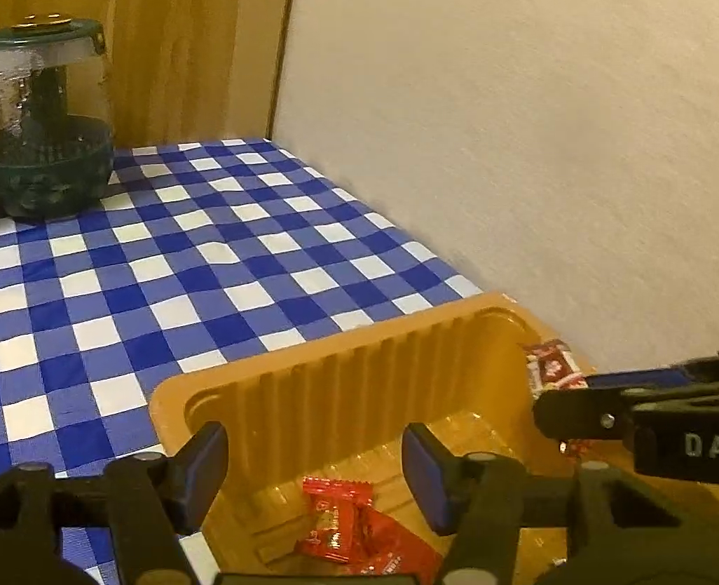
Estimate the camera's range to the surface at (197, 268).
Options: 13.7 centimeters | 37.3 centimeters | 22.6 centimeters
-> 37.3 centimeters
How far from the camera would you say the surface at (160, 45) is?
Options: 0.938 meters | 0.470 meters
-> 0.470 meters
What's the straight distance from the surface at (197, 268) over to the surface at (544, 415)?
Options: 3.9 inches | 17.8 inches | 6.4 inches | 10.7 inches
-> 10.7 inches
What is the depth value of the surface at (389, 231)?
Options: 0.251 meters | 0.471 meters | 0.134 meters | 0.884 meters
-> 0.471 meters
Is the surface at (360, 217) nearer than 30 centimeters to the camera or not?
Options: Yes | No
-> No
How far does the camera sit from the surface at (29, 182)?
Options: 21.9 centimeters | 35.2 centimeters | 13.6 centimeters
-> 35.2 centimeters
